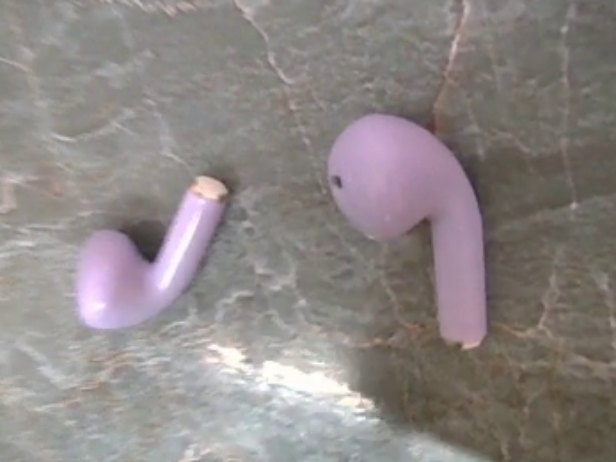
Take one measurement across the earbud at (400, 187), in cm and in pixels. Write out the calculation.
True size ≈ 2.8 cm
Opposite edges: (349, 125), (485, 292)
Size in the image = √((485 − 349)² + (292 − 125)²) = 215 px
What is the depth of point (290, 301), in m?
0.108
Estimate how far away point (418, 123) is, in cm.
9.0
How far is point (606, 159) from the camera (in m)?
0.082
